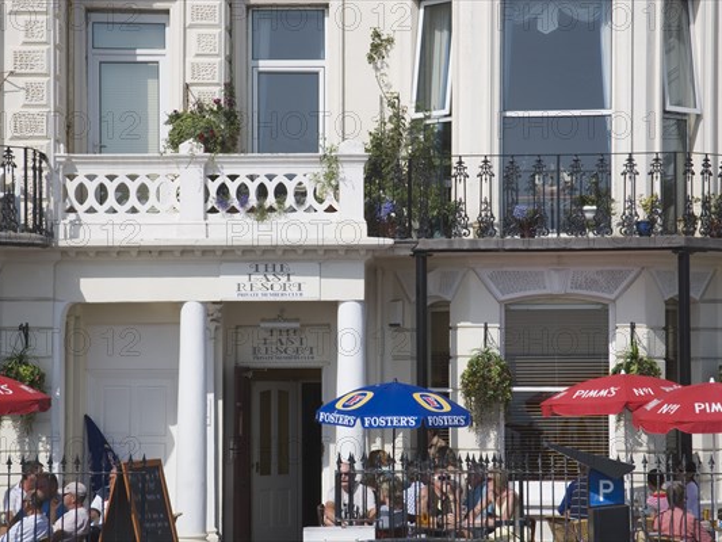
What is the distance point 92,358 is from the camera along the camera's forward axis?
23652mm

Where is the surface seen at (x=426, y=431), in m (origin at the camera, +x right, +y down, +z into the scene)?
(0.81, 2.00, 22.42)

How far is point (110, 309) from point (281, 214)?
9.38ft

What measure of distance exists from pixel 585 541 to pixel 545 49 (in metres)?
6.97

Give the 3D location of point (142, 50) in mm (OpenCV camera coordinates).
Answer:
(-2963, -2990, 24387)

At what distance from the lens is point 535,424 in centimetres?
2316

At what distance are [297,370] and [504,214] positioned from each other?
406cm

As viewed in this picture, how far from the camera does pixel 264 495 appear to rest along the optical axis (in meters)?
25.1

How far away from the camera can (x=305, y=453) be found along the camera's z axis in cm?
2601

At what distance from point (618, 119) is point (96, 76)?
7028 millimetres

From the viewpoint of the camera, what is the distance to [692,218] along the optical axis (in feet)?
73.6

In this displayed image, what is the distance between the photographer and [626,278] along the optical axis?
75.1 feet

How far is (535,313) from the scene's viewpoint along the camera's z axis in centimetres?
2328

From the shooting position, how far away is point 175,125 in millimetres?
23419

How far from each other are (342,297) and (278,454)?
3.81 meters

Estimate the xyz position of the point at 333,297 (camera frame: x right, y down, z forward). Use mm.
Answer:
(-338, 330, 22406)

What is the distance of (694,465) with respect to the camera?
21645 mm

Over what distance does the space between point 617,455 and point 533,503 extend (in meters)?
1.23
